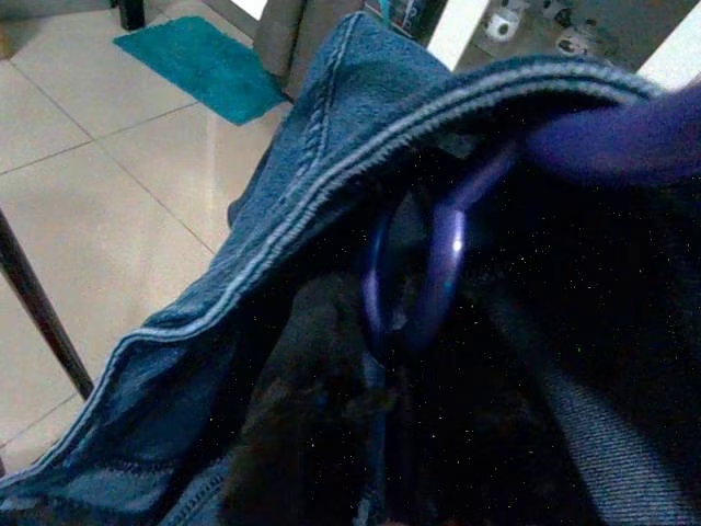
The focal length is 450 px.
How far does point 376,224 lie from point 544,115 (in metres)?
0.033

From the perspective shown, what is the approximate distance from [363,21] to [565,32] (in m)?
0.739

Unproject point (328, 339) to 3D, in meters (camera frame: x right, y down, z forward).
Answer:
(-0.003, 0.012, 0.065)

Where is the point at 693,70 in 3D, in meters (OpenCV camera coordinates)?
(0.419, -0.229, 0.537)

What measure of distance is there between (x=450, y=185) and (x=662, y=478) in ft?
0.196

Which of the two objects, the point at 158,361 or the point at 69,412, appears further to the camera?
the point at 69,412

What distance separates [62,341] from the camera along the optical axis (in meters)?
0.512

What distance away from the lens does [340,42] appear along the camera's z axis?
118 mm

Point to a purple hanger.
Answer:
[447, 254]

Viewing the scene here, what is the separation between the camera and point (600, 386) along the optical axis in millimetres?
78

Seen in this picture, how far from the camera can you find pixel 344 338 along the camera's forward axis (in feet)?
0.216

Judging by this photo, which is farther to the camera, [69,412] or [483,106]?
[69,412]

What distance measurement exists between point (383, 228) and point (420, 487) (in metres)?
0.041

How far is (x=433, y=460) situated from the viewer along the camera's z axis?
0.058 meters

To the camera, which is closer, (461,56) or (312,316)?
(312,316)

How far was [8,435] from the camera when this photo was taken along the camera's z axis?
0.716m

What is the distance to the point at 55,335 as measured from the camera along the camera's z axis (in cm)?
49.4

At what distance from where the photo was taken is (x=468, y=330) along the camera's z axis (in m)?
0.069
